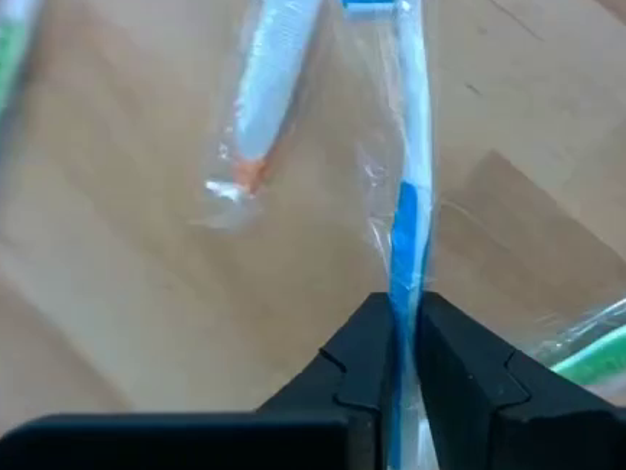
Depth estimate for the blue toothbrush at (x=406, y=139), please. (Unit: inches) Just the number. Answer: 4.9
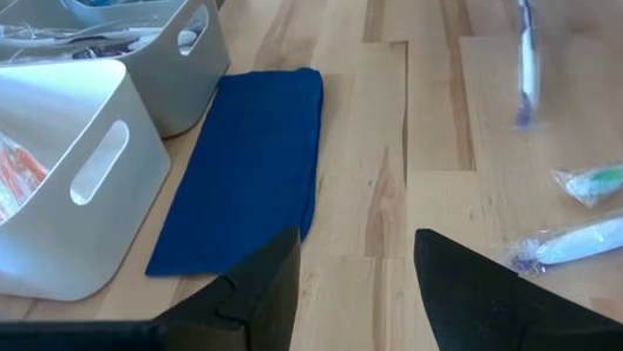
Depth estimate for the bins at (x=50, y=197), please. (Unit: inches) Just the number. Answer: 7.4
